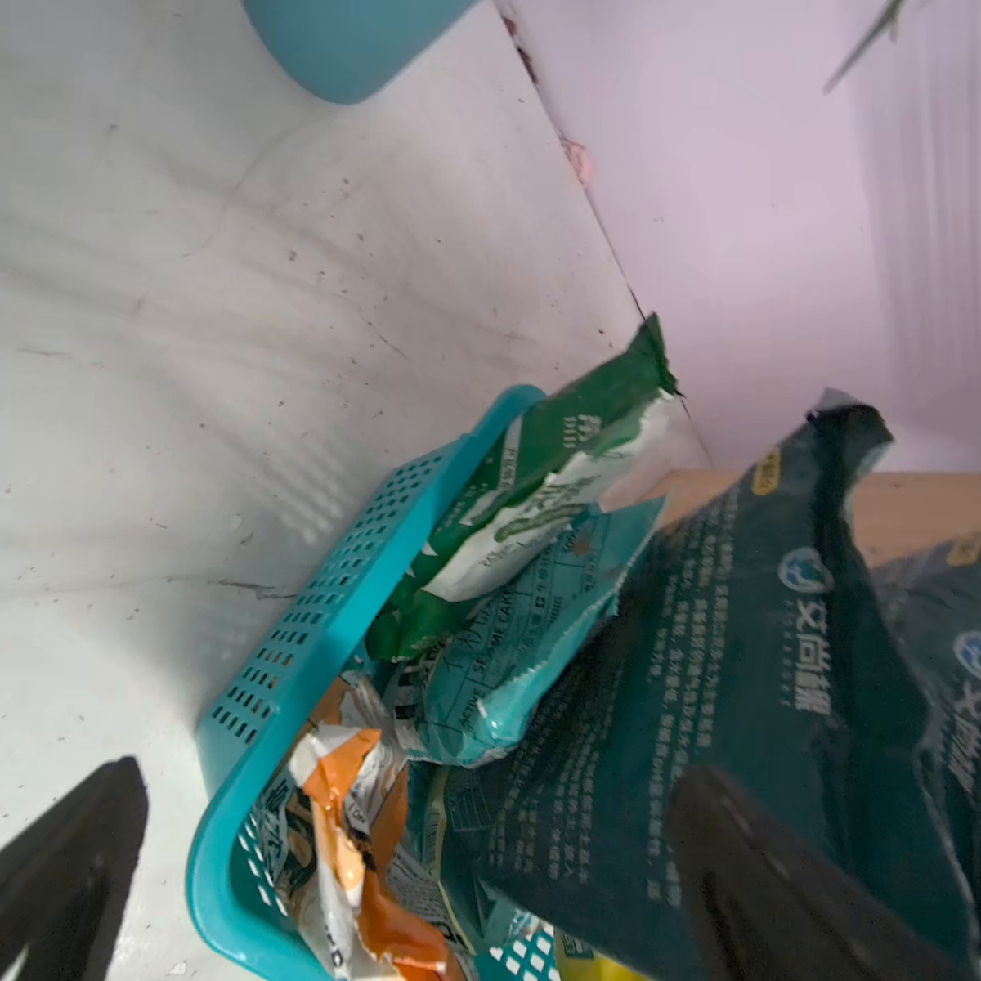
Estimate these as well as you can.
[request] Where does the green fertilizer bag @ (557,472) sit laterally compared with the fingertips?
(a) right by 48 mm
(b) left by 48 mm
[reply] (a) right by 48 mm
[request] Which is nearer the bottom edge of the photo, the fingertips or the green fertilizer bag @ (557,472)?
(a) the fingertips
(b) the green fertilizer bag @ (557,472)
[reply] (a) the fingertips
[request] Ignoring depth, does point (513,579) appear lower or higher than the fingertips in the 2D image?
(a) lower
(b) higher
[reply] (b) higher
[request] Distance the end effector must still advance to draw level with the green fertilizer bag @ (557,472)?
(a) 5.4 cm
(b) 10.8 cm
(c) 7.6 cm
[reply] (b) 10.8 cm
